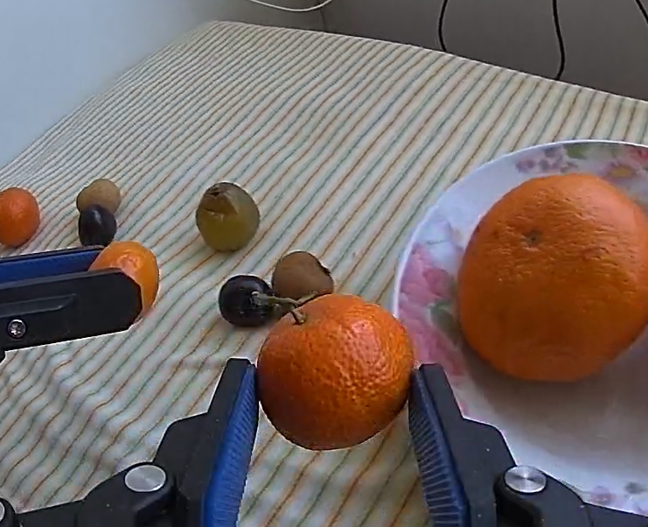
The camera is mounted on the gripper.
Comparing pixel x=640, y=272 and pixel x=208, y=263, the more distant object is pixel x=208, y=263.
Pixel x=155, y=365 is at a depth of 23.2 cm.
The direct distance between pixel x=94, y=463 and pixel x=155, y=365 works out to 5.3 cm.
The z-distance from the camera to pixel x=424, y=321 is 19.2 cm.
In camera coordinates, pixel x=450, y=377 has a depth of 17.7 cm.
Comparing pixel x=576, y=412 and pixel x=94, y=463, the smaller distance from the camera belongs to pixel x=576, y=412.
